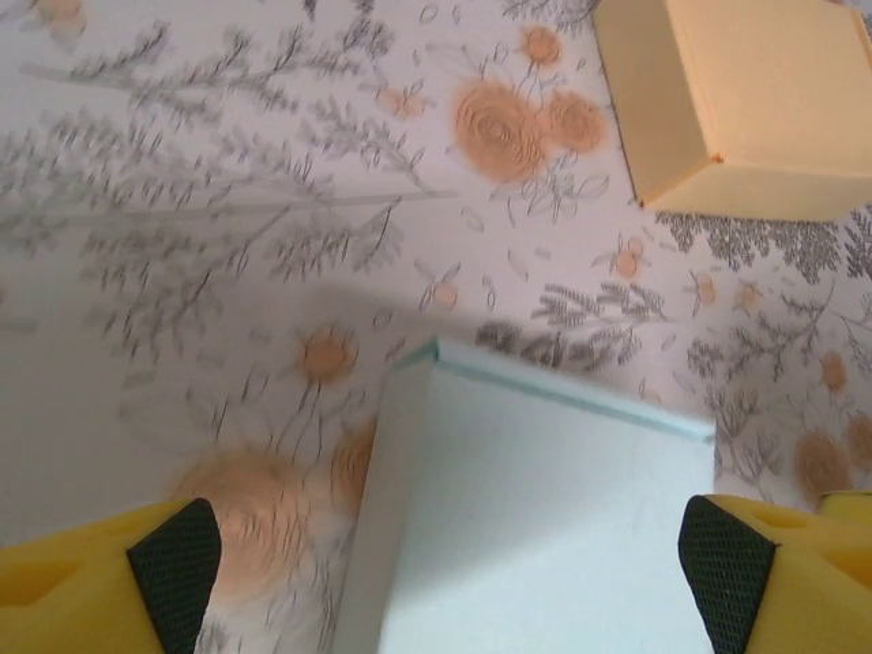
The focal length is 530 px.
### Operator check: the paper box at (743, 96) left or right of TCP?
right

### The paper box at (743, 96) — how far ahead of the fingertips along the approach axis? Give it in cm.
roughly 17.4 centimetres

